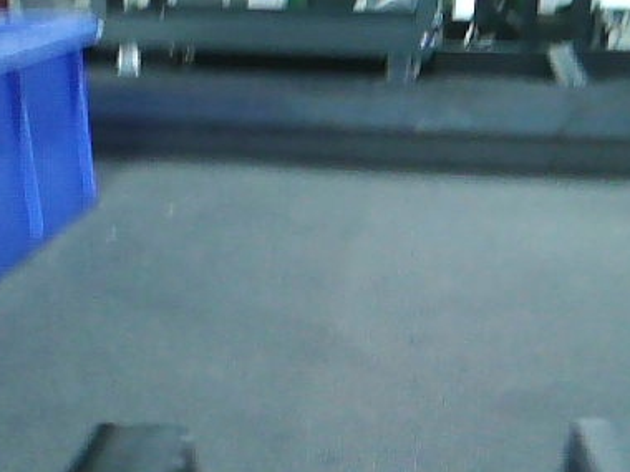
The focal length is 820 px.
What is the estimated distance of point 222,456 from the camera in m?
0.441

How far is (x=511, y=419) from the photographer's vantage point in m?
0.462

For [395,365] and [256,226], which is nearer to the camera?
[395,365]

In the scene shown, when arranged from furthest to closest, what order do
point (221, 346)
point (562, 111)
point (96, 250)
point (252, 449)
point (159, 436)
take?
point (562, 111) → point (96, 250) → point (221, 346) → point (252, 449) → point (159, 436)

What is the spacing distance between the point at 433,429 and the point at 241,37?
1292 millimetres

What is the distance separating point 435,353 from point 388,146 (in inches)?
16.17

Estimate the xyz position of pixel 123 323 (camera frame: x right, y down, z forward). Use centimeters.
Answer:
(-13.3, 6.2, 58.7)

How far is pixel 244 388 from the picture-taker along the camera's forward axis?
0.502 metres

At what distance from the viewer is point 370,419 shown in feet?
1.529

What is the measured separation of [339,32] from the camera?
159.9 centimetres

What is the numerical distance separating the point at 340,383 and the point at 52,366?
0.605ft

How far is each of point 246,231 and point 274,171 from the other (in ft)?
0.571

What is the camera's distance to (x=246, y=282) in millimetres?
647

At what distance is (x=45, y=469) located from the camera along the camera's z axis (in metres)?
0.437

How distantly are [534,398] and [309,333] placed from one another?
0.161m

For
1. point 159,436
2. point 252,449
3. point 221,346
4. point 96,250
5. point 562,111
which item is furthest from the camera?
point 562,111

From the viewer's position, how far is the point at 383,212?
780 millimetres

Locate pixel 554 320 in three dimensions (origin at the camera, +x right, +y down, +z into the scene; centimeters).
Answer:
(16.9, 6.0, 56.9)

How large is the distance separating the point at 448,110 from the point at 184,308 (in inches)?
16.31

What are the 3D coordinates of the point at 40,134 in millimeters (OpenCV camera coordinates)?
(-224, -83, 697)

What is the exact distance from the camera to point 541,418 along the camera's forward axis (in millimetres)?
461

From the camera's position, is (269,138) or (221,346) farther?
(269,138)

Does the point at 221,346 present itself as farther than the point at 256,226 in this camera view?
No
